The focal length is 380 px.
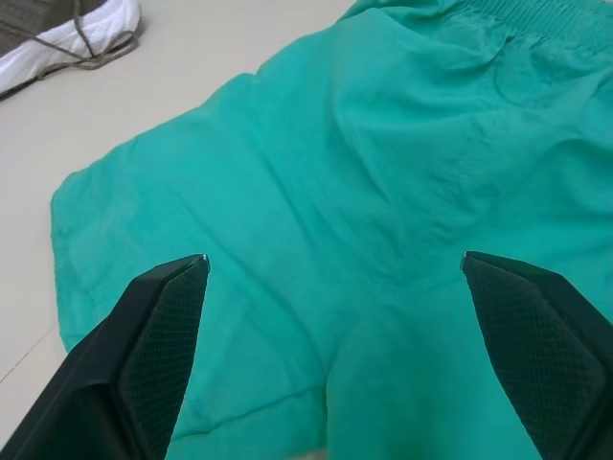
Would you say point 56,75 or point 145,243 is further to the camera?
point 56,75

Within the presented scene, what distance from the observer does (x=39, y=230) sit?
0.256m

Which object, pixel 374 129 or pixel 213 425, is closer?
pixel 213 425

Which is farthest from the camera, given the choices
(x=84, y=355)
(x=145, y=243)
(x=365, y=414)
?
(x=145, y=243)

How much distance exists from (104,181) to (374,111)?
18.3 centimetres

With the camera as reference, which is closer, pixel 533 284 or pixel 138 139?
pixel 533 284

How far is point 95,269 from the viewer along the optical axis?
21.5 cm

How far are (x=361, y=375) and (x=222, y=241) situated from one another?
3.91 inches

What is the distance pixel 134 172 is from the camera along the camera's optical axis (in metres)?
0.248

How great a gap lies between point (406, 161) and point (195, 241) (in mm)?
124

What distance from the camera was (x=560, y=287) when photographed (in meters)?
0.073

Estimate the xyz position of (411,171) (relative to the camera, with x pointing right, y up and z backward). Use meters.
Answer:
(0.057, 0.033, -0.205)

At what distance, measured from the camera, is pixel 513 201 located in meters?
0.184

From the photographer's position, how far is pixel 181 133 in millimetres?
259

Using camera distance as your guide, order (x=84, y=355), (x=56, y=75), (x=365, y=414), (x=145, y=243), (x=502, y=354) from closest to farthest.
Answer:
(x=84, y=355) → (x=502, y=354) → (x=365, y=414) → (x=145, y=243) → (x=56, y=75)

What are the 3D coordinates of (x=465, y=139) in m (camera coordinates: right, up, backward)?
(0.086, 0.050, -0.201)

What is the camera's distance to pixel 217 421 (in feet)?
0.524

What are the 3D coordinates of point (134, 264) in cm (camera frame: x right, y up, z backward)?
(-9.5, -1.8, -20.8)

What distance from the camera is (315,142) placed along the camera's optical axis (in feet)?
0.773

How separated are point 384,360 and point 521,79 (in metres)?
0.179

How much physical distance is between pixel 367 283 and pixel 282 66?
0.175 metres

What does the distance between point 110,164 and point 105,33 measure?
235 millimetres

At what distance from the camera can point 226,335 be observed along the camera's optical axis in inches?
6.96
